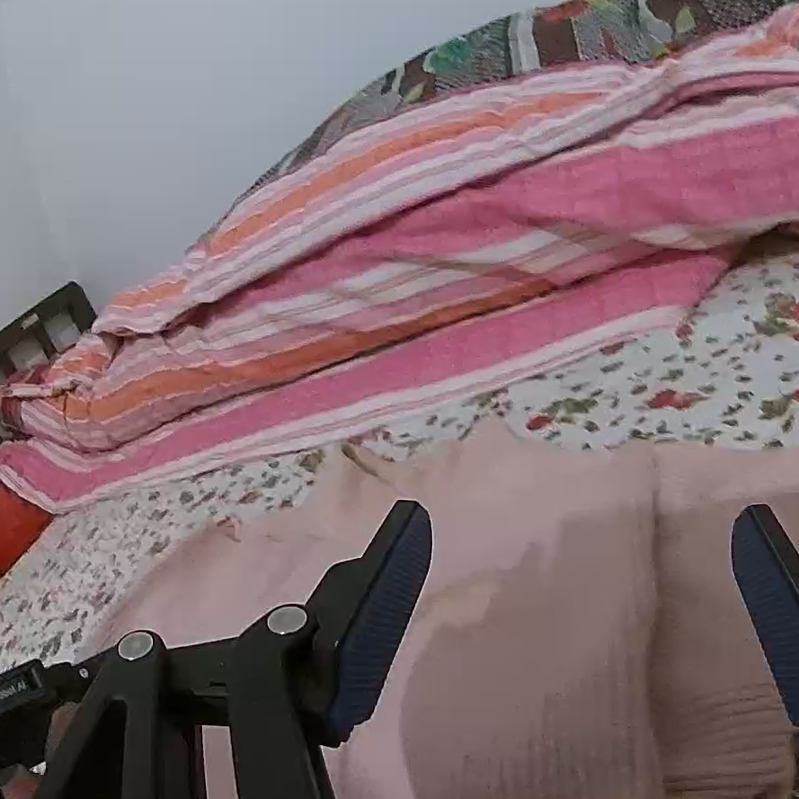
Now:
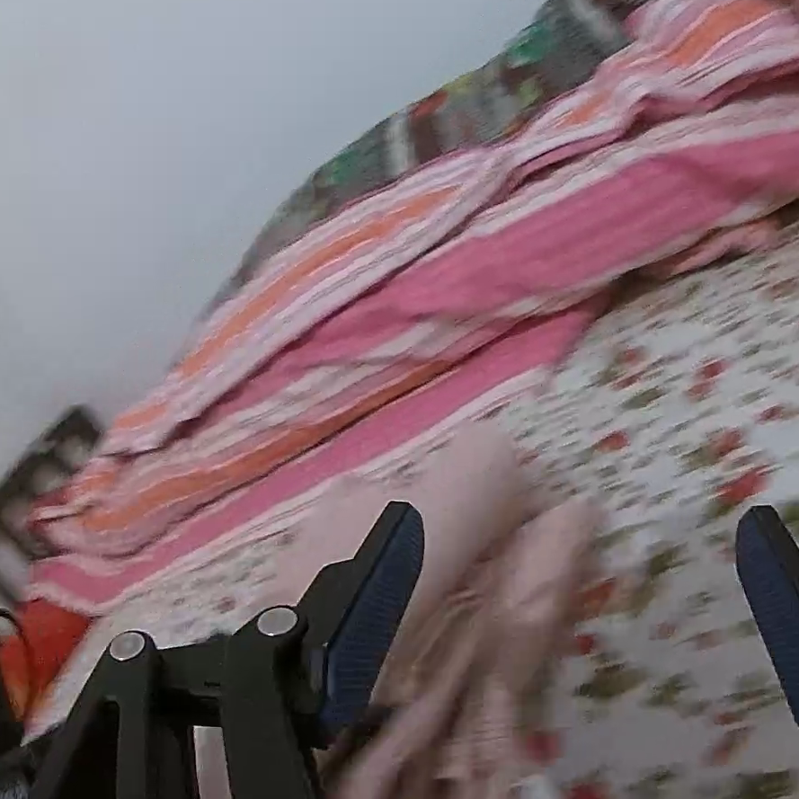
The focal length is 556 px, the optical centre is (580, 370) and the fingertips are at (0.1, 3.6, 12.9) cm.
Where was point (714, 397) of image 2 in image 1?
out of view
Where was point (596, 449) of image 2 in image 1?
[787, 402]
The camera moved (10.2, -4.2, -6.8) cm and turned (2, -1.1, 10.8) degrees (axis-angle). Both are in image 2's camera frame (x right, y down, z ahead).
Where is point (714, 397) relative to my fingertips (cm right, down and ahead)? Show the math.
In image 1: out of view, so can't triangulate
Estimated depth: about 30.7 cm
Right of the camera = (x - centre x) * depth / focal length = (714 - 580) * 30.7 / 556 = 7.4 cm
Down from the camera = (y - centre y) * depth / focal length = (397 - 370) * 30.7 / 556 = 1.5 cm
Offset = (right, down, depth) - fingertips = (7.4, 1.5, 30.7) - (0.1, 3.6, 12.9) = (7.3, -2.1, 17.8) cm
Between the fingers? no
